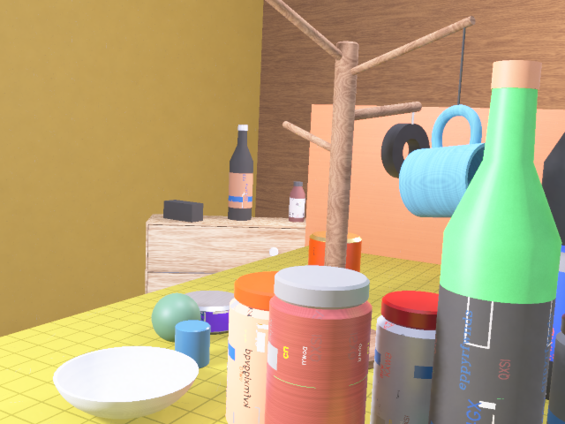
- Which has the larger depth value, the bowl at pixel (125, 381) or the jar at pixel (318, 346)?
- the bowl
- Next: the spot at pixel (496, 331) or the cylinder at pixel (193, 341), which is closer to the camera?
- the spot at pixel (496, 331)
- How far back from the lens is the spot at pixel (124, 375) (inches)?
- about 22.8 inches
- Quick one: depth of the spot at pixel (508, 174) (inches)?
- about 14.9 inches
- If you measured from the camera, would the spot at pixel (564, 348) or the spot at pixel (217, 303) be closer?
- the spot at pixel (564, 348)
